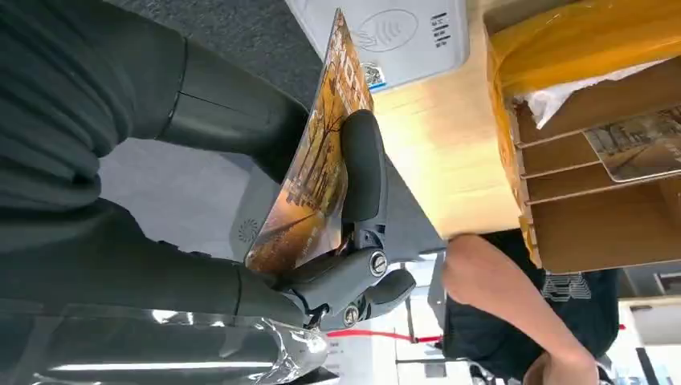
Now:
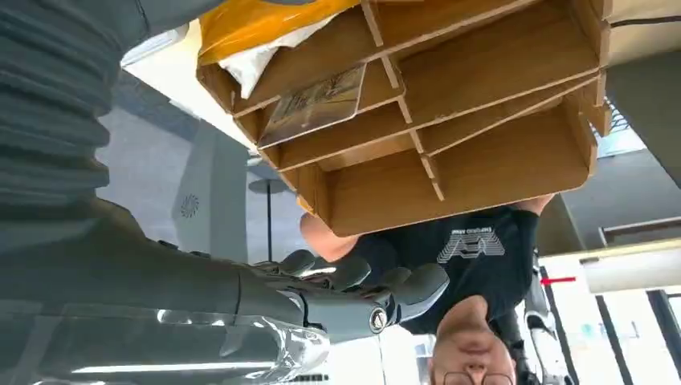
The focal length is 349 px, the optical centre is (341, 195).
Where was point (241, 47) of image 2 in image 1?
[570, 78]
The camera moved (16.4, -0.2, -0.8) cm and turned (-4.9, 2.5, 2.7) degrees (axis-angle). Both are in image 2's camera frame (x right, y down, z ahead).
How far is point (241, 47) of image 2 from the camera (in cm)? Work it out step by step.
In image 1: (570, 78)
Lens distortion: small
With the camera's turn undone = (570, 78) rotated by (4.9, -2.5, -2.7) degrees = (550, 37)
Disparity in x = 550 - 241 = 309 px
Pixels from centre = 550 - 341 = 209 px
Depth = (focal length × move right - pixels from centre × move ahead) / disparity = (349 × 16.4 - 209 × (-0.8)) / 309 = (5723.6 - (-167.2)) / 309 = 5890.8 / 309 = 19.1 cm
